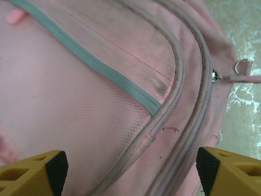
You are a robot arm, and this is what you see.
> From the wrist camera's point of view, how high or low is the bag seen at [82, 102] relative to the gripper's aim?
15 mm up
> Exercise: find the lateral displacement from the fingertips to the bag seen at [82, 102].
37 mm left
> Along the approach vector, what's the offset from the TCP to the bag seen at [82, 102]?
38 mm
